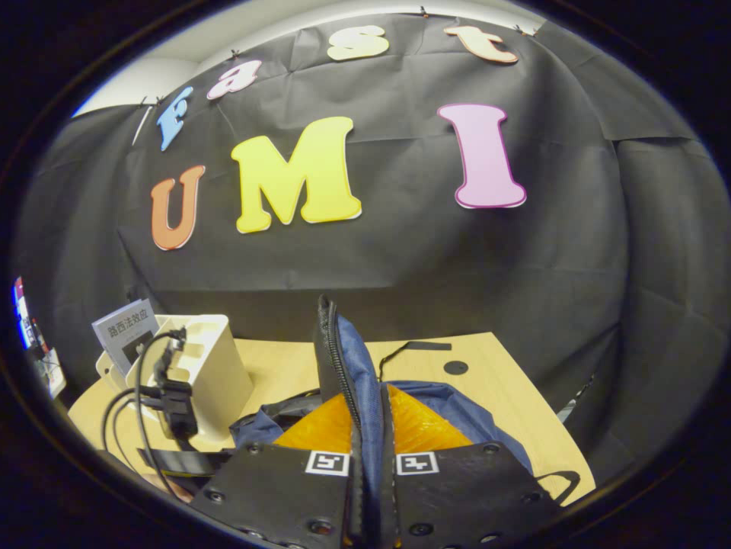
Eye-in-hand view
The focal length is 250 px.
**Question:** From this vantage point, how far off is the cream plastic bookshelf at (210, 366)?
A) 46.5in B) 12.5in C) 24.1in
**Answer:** B

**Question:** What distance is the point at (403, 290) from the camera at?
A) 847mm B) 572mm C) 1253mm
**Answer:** B

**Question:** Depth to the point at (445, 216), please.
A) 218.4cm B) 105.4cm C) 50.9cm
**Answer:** C

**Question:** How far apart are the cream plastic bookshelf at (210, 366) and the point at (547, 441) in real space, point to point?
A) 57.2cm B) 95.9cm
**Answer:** A

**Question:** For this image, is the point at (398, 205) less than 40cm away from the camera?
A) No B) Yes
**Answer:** A

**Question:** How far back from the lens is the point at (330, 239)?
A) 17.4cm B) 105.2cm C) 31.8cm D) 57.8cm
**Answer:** D

